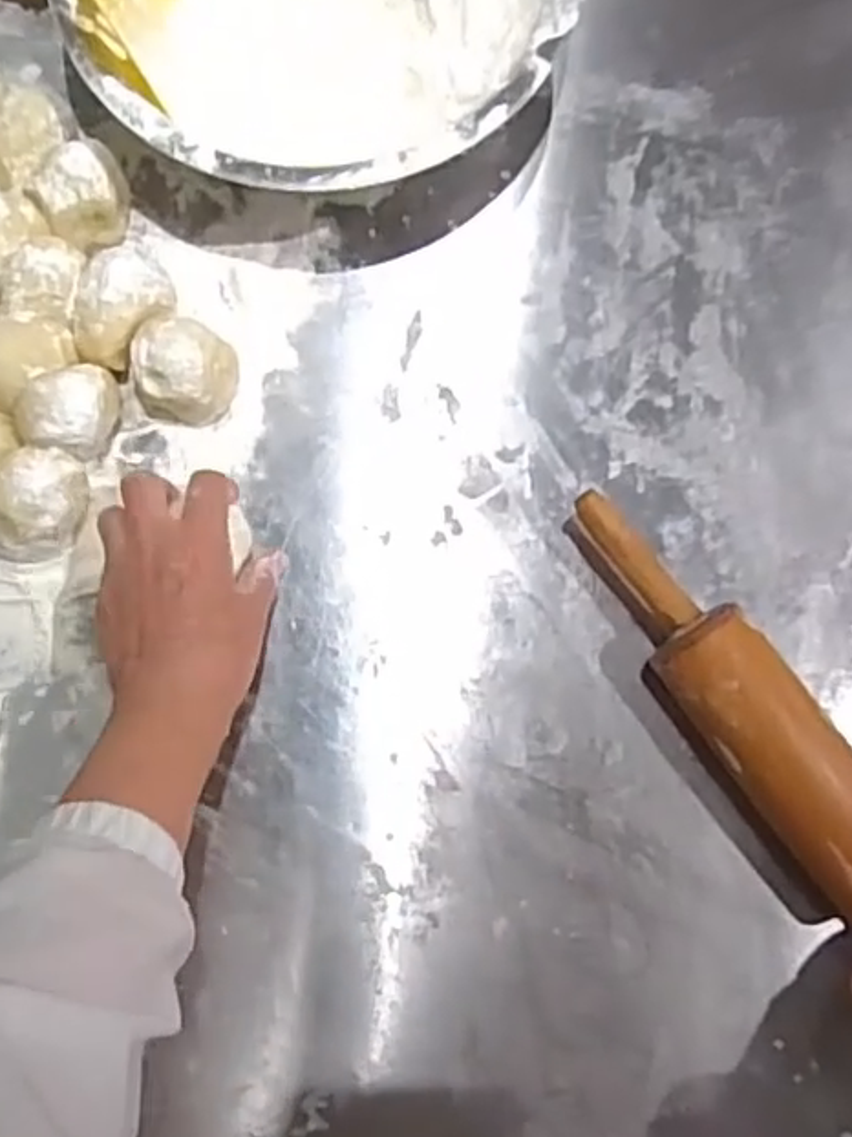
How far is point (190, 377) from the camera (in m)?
0.556
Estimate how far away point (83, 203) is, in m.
0.572
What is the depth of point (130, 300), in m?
0.566
